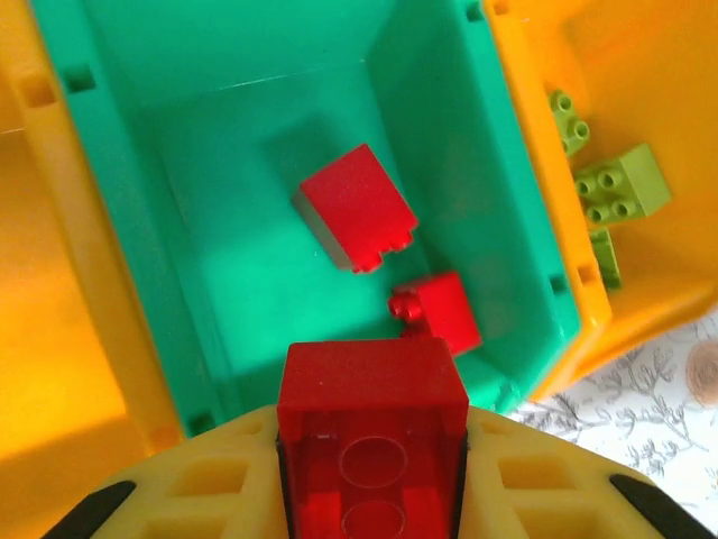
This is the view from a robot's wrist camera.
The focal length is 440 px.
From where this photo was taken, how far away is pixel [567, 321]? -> Approx. 13.8 cm.
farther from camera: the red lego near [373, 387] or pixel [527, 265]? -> Pixel [527, 265].
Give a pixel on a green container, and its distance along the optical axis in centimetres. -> [224, 258], 18.3 cm
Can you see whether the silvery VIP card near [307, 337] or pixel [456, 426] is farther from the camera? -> Silvery VIP card not visible.
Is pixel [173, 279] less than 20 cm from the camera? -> Yes.
